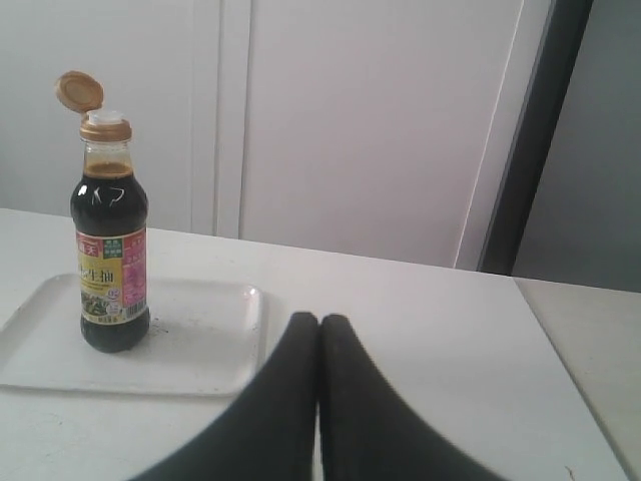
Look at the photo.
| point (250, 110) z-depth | 45.2 inches |
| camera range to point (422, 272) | 28.7 inches |
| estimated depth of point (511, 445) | 17.6 inches |
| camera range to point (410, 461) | 2.5 inches |
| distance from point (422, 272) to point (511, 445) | 12.1 inches |
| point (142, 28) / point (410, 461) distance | 46.8 inches |
